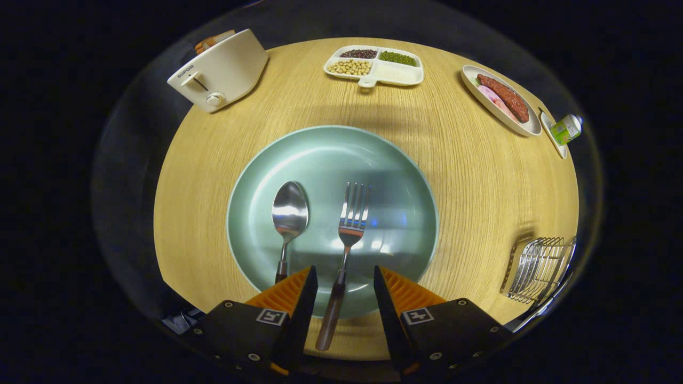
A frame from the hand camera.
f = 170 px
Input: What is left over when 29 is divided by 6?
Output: The remainder is 5, because 6 times 4 is 24.
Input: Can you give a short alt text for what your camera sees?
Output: A gripper reaches toward a fork and spoon on a round plate, with food and kitchen items around the table.
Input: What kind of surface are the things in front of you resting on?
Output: They are on a light wooden table with a visible grain.
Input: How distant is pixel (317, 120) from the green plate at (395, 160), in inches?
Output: 4.7
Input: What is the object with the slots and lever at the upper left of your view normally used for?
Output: Toasting bread.
